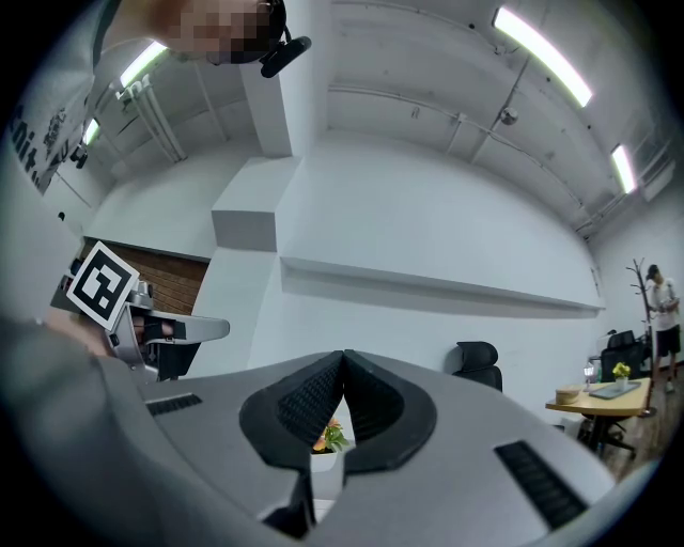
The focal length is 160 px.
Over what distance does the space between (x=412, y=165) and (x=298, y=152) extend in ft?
3.236

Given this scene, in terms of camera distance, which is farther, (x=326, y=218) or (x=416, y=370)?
(x=326, y=218)

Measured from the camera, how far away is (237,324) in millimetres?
648

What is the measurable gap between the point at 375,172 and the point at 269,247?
983 mm

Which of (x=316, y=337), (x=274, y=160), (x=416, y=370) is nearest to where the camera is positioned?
(x=416, y=370)

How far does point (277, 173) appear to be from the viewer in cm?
83.3

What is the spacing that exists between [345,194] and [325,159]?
0.488 meters

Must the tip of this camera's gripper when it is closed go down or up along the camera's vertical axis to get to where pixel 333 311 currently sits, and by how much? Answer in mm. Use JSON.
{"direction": "down", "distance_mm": 165}

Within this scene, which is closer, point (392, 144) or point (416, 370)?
point (416, 370)

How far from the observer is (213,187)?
1.093 meters

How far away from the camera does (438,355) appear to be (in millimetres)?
808

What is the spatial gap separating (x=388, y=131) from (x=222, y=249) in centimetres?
193.1

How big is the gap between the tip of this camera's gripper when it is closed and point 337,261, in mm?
727

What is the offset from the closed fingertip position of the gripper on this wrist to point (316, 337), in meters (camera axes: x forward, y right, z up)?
(0.716, -0.136, -0.294)

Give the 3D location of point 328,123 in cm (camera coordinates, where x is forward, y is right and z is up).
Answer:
(139.6, -16.5, 163.8)

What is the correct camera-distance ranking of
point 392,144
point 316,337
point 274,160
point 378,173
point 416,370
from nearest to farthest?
point 416,370 → point 316,337 → point 274,160 → point 378,173 → point 392,144

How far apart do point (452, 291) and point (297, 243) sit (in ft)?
3.349

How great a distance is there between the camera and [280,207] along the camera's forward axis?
0.750 meters

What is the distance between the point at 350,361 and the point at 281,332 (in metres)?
0.849

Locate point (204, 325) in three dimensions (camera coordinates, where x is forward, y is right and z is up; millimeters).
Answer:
(143, -156, -60)

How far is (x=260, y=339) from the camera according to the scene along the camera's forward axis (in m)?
0.686

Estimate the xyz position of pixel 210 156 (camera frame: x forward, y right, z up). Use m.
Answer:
(1.336, -1.587, 1.378)

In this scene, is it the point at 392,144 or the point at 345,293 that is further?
the point at 392,144

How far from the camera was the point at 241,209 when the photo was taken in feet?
2.328

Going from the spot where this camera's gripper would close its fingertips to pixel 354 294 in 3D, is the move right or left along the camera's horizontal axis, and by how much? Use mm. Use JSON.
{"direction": "right", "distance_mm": 68}

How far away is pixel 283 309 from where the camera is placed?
2.852ft

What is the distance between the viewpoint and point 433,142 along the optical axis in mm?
1381
